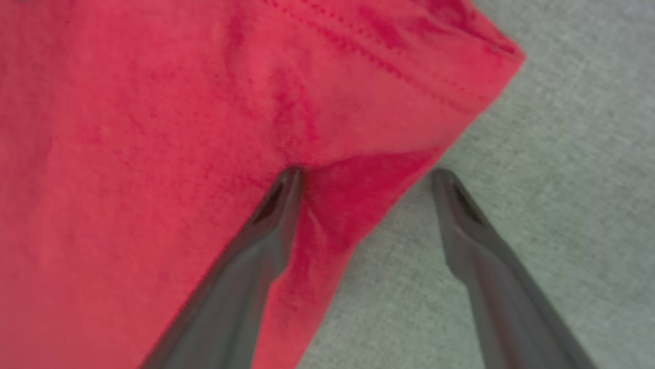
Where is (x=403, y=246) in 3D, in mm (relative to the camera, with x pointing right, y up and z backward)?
(22, -18, -98)

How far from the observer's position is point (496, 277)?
0.068 meters

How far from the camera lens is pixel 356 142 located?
9.2 cm

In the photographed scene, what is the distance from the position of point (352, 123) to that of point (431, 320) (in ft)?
0.222

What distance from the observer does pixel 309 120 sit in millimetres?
92

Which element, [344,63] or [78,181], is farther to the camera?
[78,181]

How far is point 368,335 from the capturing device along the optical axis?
0.112 m

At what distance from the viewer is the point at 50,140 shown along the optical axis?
0.351 ft

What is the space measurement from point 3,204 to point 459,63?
14.5 cm

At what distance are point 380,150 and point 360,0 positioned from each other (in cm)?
3.9

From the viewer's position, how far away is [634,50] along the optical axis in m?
0.075

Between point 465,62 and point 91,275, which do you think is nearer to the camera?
point 465,62

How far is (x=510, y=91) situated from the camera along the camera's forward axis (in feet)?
0.265

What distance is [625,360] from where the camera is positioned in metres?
0.111

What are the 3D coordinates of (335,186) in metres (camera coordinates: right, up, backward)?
(0.002, 0.000, -0.098)

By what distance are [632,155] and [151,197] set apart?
141 millimetres

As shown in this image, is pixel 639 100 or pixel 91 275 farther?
pixel 91 275

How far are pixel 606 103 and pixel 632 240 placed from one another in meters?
0.045

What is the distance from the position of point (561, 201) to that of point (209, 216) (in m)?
0.104

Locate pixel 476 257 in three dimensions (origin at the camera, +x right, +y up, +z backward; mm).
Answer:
(33, -16, -73)

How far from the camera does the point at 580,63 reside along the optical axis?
7.7 cm
